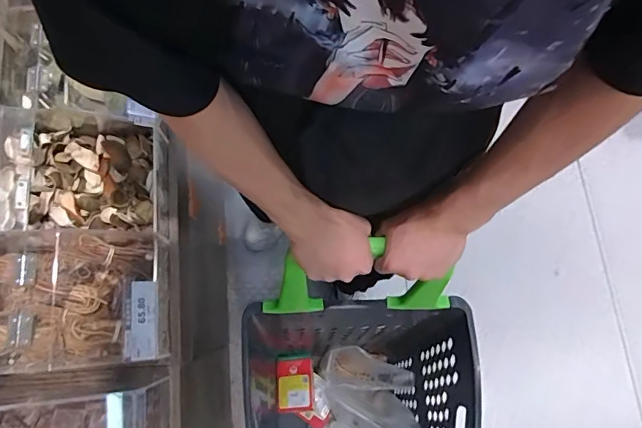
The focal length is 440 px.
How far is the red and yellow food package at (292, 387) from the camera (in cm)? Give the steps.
Edge pixels: (294, 355), (295, 412)
Actual size ~ 14.5 cm
Apparent size = sqrt((295 - 294)**2 + (412 - 355)**2) = 57 px
Depth = focal length * actual size / apparent size = 440 * 14.5 / 57 = 111.9 cm
